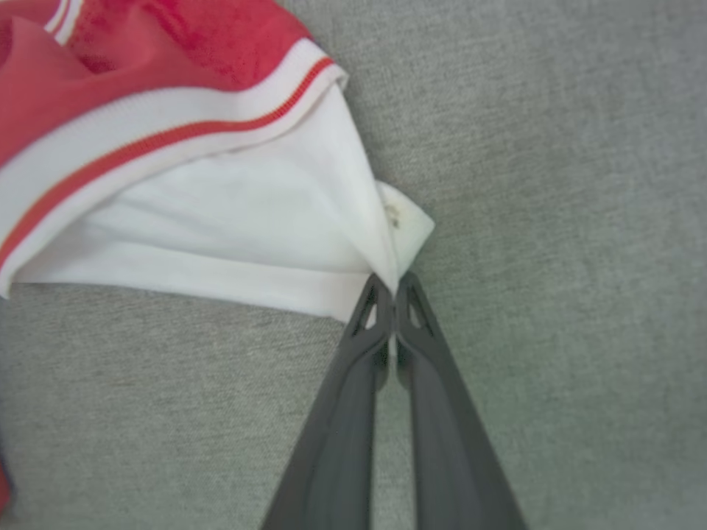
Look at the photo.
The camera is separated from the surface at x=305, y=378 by 123 mm.
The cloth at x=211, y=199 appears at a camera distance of 110 mm.
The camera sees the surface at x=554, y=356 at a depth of 107 mm.
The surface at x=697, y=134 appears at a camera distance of 93 mm.
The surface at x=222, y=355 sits 127 mm from the camera.
